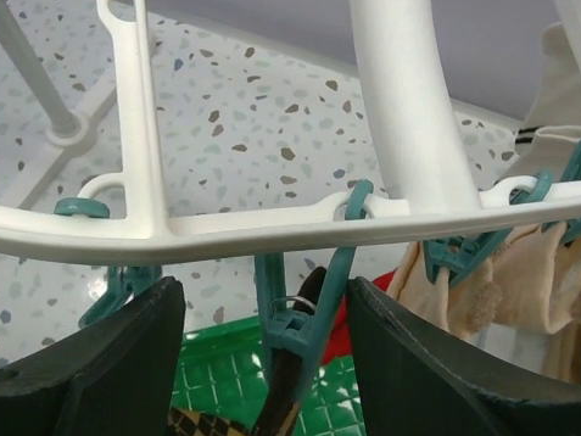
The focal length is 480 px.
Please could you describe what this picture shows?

Two dark gripper fingers reach up towards a white hanging rack with teal clothes pegs, some holding fabric, above a speckled floor.

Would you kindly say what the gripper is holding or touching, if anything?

It doesn't seem to have gripped anything yet, as its dark fingers are open on either side of a teal clothes peg.

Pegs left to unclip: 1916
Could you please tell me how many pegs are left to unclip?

There are 1916 pegs left to unclip.

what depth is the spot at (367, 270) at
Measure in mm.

565 millimetres.

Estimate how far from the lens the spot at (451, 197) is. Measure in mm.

136 millimetres.

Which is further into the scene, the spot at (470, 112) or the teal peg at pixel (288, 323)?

The spot at (470, 112).

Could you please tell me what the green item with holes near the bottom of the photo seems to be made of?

Probably plastic

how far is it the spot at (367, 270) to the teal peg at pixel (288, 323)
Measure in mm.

429 millimetres.

